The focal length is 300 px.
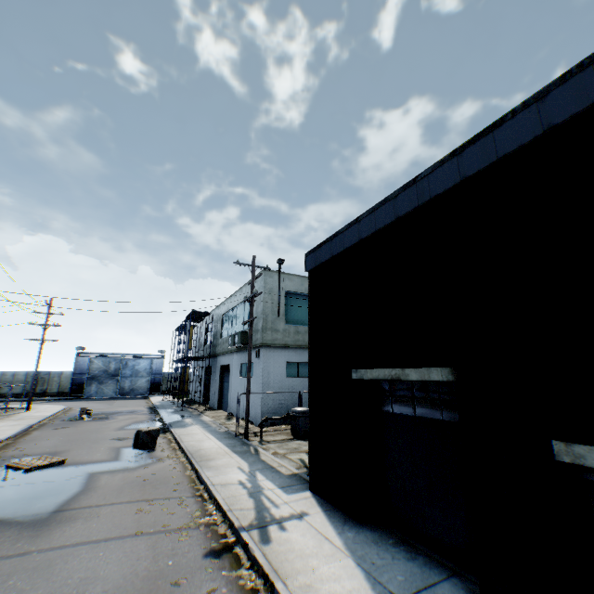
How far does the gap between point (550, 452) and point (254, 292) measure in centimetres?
1389

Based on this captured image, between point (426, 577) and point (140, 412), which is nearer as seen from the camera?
point (426, 577)

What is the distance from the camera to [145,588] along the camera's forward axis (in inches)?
189

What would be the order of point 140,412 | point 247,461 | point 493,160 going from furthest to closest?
point 140,412 > point 247,461 > point 493,160

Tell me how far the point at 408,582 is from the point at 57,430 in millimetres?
21564

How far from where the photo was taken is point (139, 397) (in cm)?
4284

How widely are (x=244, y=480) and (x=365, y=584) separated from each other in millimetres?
5369

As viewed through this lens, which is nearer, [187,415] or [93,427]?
[93,427]

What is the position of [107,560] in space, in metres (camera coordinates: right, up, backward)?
(-3.53, -4.90, -5.53)

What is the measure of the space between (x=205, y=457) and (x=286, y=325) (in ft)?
32.1

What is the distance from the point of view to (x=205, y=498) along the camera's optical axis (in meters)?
8.26

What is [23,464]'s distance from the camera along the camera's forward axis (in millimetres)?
10797

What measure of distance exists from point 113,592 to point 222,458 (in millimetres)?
6877

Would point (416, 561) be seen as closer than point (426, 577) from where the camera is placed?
No

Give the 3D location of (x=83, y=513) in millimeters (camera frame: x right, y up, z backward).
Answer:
(-5278, -5370, -7359)

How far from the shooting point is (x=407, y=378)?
19.0 ft

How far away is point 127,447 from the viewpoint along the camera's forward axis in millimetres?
13906

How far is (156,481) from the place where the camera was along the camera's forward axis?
9594 millimetres

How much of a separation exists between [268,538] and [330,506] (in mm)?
2060

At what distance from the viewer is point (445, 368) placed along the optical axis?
201 inches

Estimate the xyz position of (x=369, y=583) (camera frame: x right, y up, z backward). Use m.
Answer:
(1.14, -4.48, -4.65)

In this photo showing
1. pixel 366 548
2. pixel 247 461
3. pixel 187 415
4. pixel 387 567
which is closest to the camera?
pixel 387 567

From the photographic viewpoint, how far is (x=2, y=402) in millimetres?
35344
